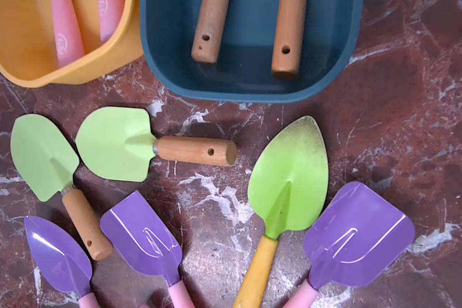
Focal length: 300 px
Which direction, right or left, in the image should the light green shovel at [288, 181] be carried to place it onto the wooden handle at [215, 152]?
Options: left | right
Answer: left
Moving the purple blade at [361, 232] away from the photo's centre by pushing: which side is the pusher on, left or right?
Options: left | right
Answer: left
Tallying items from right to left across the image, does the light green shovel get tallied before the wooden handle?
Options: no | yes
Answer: yes
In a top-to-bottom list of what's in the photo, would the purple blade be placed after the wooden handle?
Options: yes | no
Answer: yes
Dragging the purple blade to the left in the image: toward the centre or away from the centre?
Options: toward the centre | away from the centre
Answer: toward the centre
